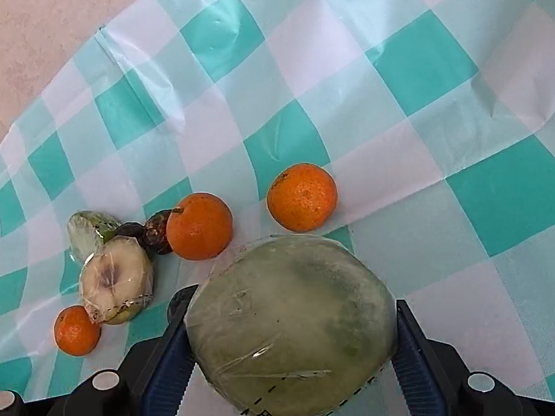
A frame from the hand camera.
far object the pale cut fruit at (117, 275) vs the orange at (302, 195): the pale cut fruit
